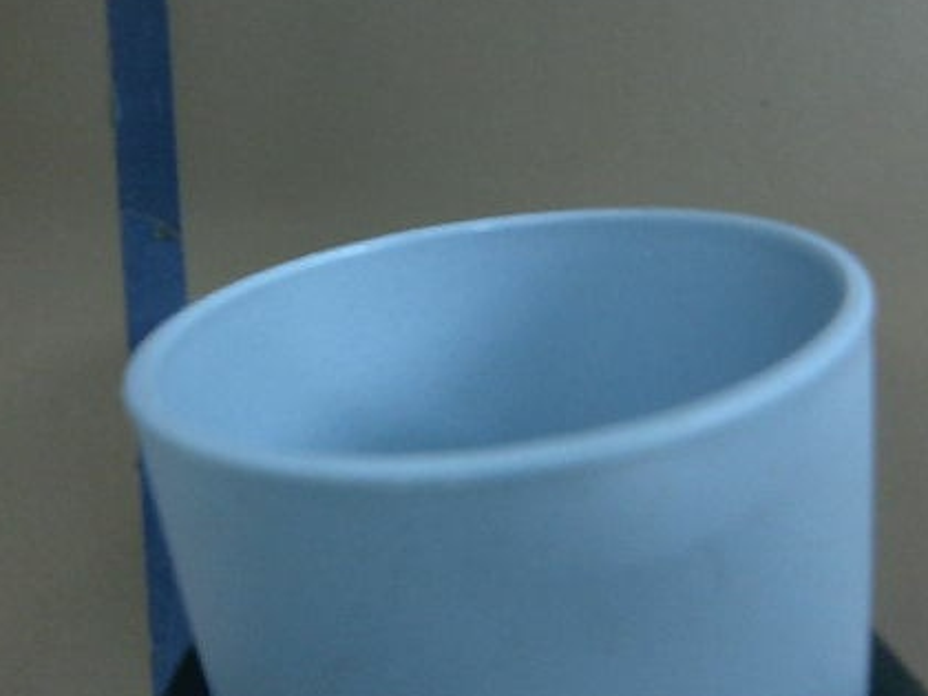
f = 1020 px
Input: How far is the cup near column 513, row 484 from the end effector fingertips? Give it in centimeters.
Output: 7.3 cm, roughly.
